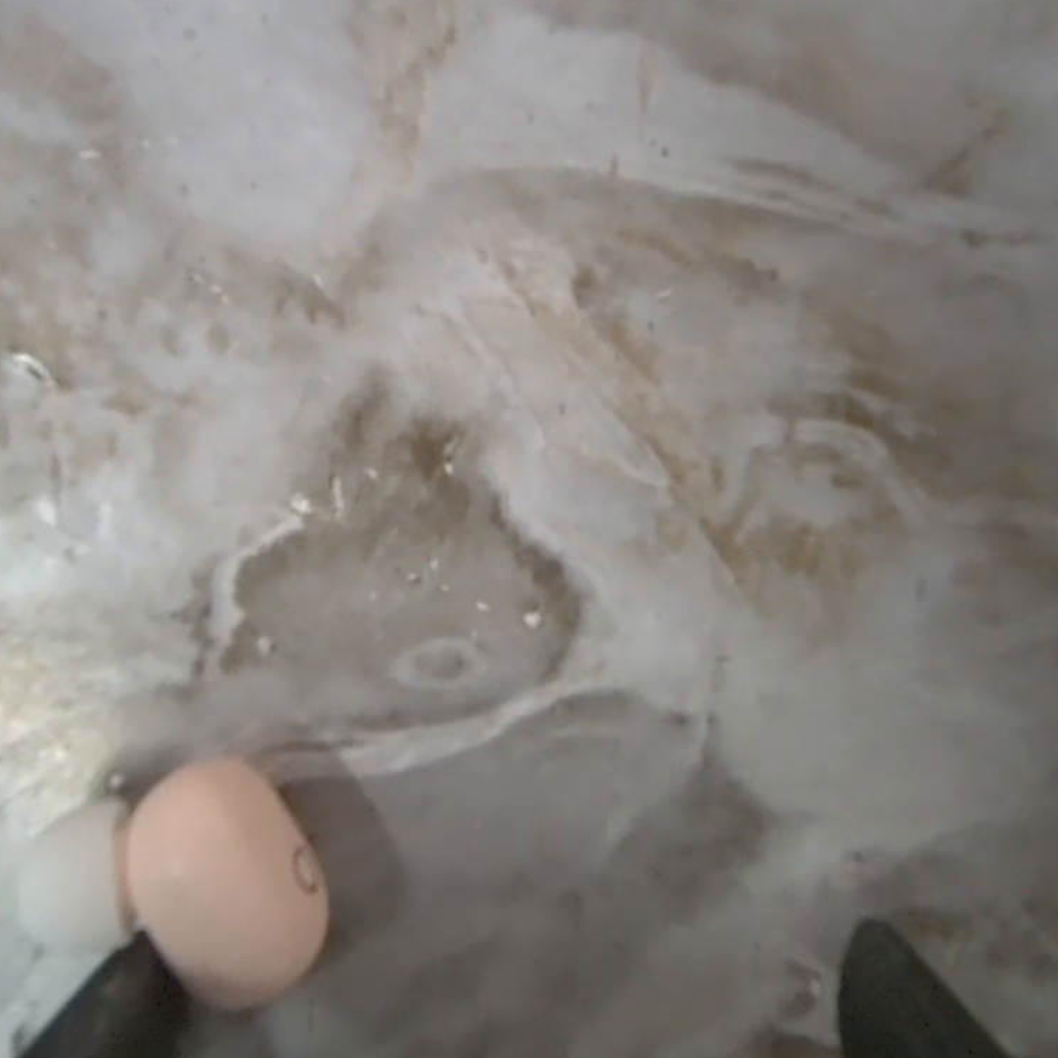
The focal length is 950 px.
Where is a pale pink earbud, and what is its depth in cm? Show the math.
Location: (198, 871)
Edges: (60, 819), (328, 923)
Size in pixels = sqrt((328 - 60)^2 + (923 - 819)^2) = 287 px
True size: about 2.8 cm
Distance = focal length * true size / size in pixels = 950 * 2.8 / 287 = 9.3 cm
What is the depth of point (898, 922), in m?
0.106
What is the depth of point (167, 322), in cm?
9.7
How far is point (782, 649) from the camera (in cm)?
10.4
